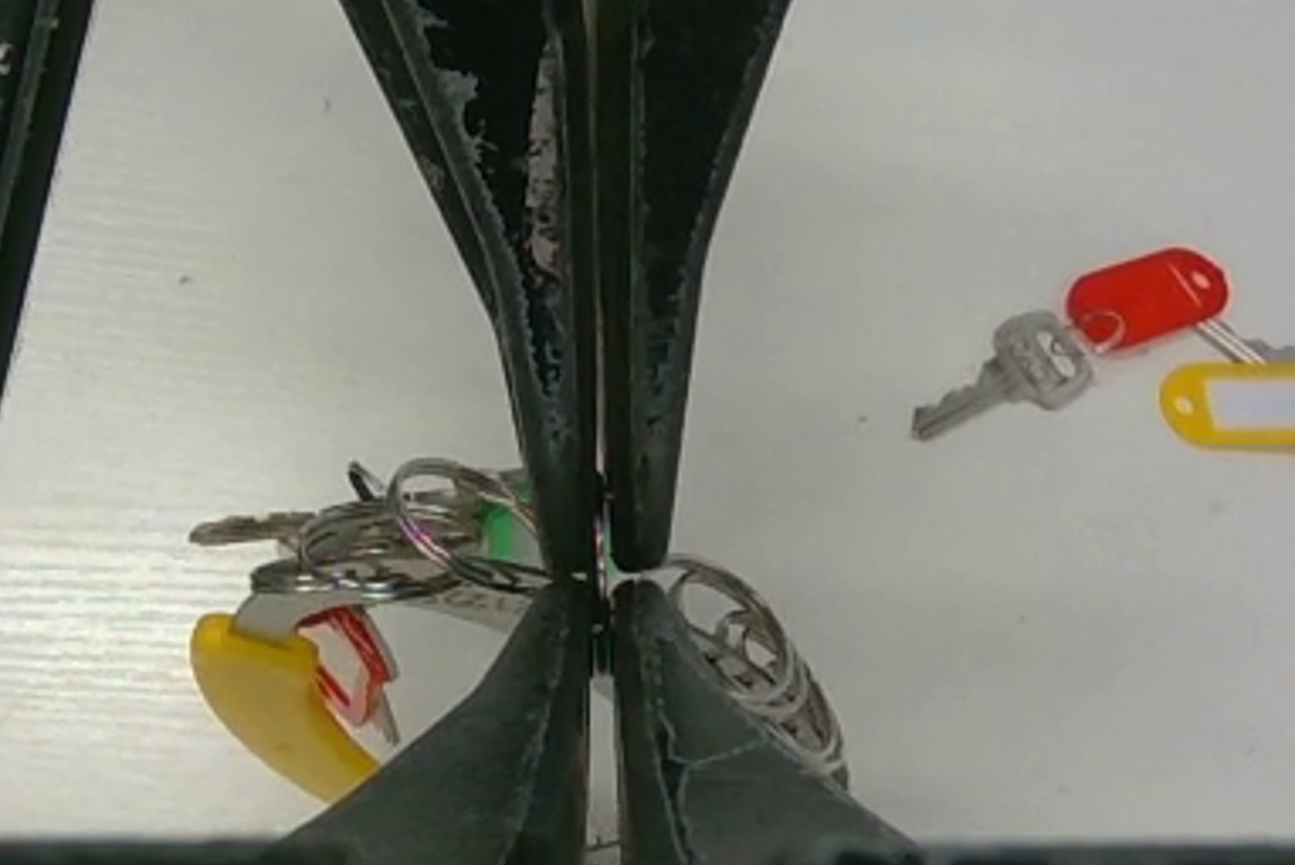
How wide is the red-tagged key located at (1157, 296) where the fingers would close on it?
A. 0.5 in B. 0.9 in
B

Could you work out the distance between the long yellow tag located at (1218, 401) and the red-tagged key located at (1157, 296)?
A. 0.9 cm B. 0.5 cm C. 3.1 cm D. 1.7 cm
C

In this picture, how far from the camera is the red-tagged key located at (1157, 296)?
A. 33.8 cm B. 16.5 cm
A

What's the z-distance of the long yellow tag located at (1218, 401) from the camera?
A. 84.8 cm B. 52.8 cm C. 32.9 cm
C

